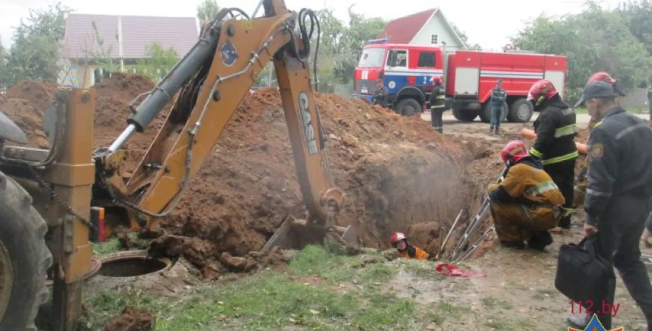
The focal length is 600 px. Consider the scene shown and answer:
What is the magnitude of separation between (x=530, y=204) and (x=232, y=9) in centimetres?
396

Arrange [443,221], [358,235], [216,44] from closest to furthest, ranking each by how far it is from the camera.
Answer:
[216,44]
[358,235]
[443,221]

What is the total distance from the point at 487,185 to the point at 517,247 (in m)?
3.38

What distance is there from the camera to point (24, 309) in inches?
131

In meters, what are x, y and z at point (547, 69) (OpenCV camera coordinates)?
(8.35, -3.62, 22.52)

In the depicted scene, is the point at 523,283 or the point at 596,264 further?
the point at 523,283

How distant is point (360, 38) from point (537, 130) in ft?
116

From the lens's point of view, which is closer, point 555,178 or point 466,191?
point 555,178

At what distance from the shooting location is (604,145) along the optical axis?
4.41 metres

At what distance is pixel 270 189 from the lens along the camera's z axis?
817cm

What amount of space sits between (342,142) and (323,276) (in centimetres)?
514

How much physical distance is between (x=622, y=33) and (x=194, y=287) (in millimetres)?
42614

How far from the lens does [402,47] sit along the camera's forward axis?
65.3 feet

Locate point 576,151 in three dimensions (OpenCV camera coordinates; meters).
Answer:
(3.12, -0.17, 7.45)

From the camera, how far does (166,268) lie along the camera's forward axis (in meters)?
5.47

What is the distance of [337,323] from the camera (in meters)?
4.59

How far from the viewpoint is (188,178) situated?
4902mm

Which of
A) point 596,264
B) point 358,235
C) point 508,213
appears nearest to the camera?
point 596,264

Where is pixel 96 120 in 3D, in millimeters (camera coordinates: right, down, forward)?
(-3919, -765, 10188)

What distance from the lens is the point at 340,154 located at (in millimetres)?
10281

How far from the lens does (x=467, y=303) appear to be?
17.3ft

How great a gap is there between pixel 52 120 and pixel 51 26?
32465 mm

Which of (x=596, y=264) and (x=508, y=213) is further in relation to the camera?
(x=508, y=213)
